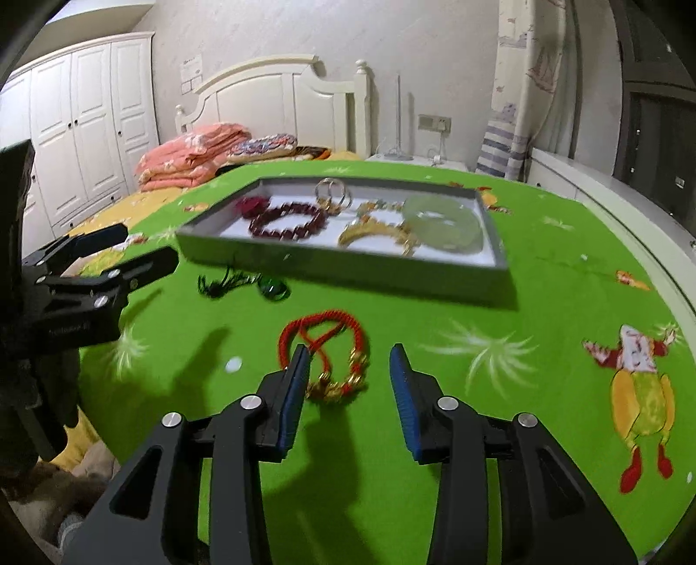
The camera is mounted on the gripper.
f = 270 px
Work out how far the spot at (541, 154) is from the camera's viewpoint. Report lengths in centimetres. About 61 cm
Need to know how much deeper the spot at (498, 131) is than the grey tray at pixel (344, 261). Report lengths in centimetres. About 67 cm
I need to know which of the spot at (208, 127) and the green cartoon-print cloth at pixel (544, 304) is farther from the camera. The spot at (208, 127)
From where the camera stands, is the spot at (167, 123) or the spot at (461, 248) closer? The spot at (461, 248)
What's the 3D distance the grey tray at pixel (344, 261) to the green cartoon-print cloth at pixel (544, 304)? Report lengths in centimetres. About 16 cm
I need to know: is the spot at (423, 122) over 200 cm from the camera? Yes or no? No
